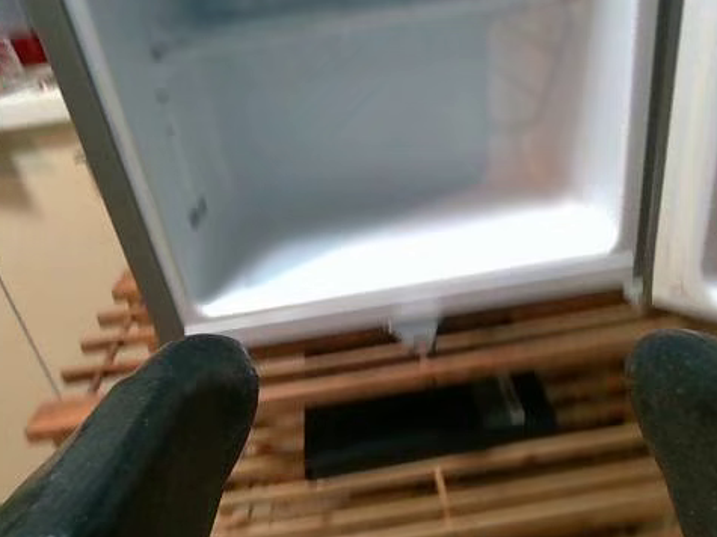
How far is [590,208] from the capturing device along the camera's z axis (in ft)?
1.709

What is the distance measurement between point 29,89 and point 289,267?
509 mm

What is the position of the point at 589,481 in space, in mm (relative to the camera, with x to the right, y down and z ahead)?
(219, 203, 559)

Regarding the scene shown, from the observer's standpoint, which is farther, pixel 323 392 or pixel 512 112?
pixel 512 112

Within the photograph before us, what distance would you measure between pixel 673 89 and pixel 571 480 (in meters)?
0.364

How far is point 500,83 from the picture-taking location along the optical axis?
0.591 meters

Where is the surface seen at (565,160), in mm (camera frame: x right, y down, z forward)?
(191, -99, 561)

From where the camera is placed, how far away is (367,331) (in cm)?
49.6

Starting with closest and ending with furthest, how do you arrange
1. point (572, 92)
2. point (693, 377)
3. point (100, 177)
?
point (693, 377)
point (100, 177)
point (572, 92)

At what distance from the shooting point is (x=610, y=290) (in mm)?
484

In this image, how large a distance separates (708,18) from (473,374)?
0.269m

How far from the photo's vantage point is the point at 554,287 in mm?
480

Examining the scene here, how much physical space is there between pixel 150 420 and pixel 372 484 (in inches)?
21.16

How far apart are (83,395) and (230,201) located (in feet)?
0.749

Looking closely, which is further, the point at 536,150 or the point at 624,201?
the point at 536,150

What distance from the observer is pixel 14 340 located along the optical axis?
948 mm

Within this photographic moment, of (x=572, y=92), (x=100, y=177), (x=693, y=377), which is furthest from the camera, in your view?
(x=572, y=92)

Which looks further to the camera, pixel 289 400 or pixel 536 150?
pixel 536 150

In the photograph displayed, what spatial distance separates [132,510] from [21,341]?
1.016 metres

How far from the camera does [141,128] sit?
43.6 centimetres

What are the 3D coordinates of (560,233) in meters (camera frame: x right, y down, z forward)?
(0.174, -0.030, 0.522)

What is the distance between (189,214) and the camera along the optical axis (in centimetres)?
50.7

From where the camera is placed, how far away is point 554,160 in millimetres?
585
